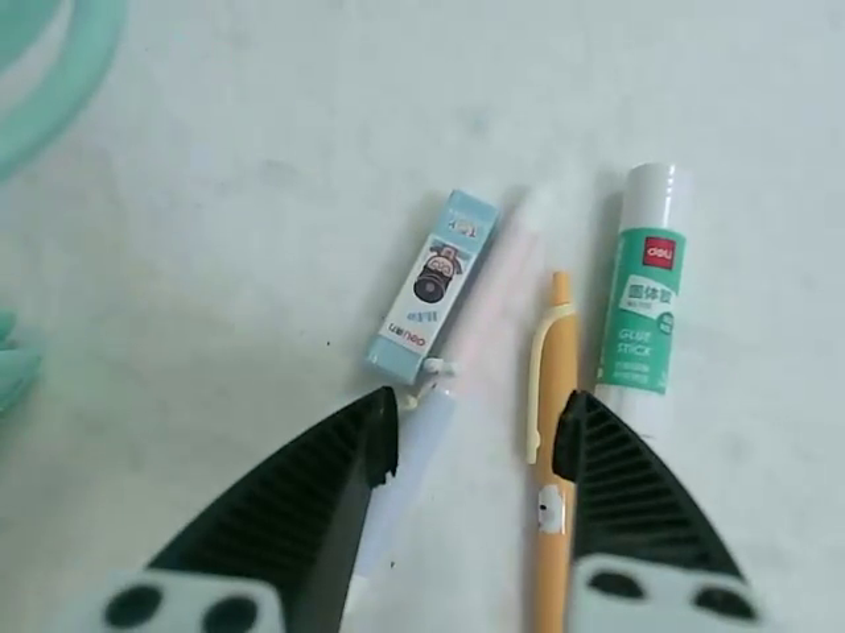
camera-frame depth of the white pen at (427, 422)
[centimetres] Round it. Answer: Around 18 centimetres.
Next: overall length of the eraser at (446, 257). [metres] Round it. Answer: It comes to about 0.06 metres.
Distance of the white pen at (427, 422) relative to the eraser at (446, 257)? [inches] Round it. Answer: Best guess: 2 inches.
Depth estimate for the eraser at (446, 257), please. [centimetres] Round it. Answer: Estimated at 18 centimetres.
